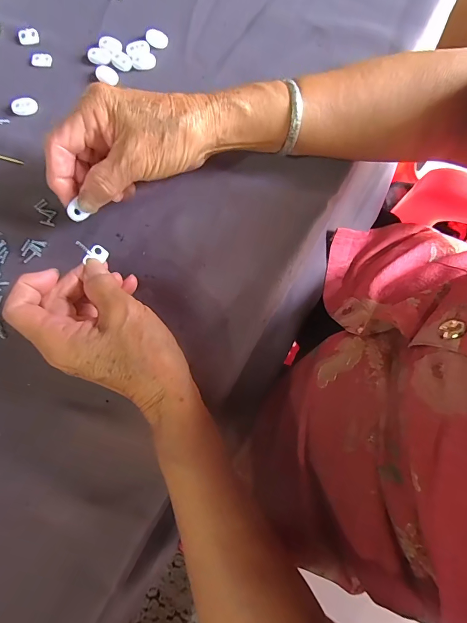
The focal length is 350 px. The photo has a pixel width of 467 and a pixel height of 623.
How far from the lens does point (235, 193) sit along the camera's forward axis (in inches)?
12.18

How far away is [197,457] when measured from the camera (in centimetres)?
22.2

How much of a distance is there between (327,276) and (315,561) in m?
0.27

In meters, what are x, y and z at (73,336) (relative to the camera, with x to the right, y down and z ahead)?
(-0.100, 0.016, 0.222)

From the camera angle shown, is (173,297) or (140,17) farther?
(140,17)

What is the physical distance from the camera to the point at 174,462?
22.2cm

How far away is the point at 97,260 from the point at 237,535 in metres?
0.21

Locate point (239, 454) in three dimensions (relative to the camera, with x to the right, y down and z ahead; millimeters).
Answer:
(6, 135, 331)

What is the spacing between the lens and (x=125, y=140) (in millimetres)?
247

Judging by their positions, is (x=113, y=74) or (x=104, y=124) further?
(x=113, y=74)

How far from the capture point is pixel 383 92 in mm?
267

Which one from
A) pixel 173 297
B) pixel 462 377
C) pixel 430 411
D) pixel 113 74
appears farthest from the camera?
pixel 113 74

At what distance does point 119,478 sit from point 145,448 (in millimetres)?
29

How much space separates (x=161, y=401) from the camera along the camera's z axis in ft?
0.73

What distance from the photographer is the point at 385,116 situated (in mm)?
275

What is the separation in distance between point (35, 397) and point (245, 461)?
189 millimetres

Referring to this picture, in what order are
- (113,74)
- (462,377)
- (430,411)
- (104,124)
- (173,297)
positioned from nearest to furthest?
1. (462,377)
2. (430,411)
3. (104,124)
4. (173,297)
5. (113,74)

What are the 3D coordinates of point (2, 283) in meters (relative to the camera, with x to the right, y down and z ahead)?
(-0.194, -0.023, 0.300)

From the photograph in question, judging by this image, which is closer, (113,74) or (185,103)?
(185,103)

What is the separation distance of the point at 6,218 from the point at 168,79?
0.659 ft

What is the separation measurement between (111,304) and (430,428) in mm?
205

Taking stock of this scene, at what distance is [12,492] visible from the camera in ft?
0.87

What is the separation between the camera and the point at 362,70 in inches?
10.52
